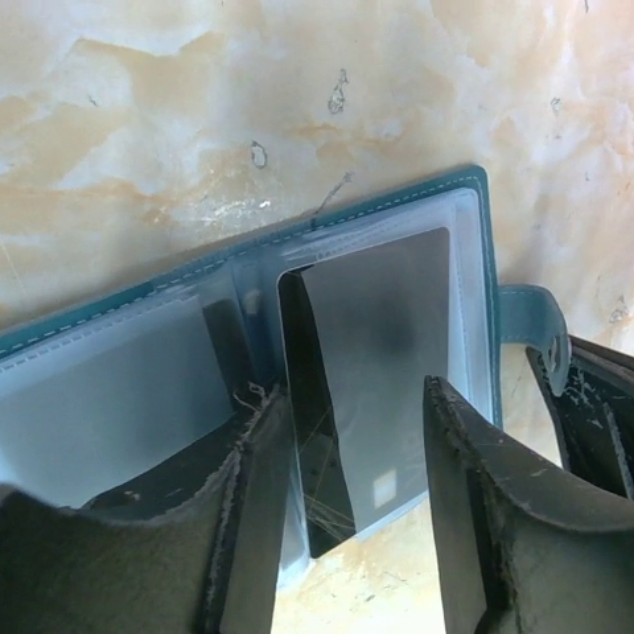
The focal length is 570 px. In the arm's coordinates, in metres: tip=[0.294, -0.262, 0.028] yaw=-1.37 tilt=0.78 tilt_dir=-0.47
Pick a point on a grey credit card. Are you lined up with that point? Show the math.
Grey credit card: pixel (375, 344)
Going straight down, the gripper lands at: (354, 389)
Gap right in the picture ≈ 0.005 m
Gap up in the picture ≈ 0.011 m
Picture right, in the arm's axes = (cos(yaw), sin(yaw)) = (cos(-1.37), sin(-1.37)) = (0.199, -0.980)
Picture up, in the arm's axes = (-sin(yaw), cos(yaw)) = (0.980, 0.199)
Move = gap right × picture right + gap up × picture up = 0.005 × (0.199, -0.980) + 0.011 × (0.980, 0.199) = (0.012, -0.003) m
New position = tip + move = (0.294, -0.262) + (0.012, -0.003) = (0.306, -0.265) m
Distance to move = √(0.012² + (-0.003)²) = 0.012 m
Lined up (within 0.02 m)? 0.012 < 0.02, so yes
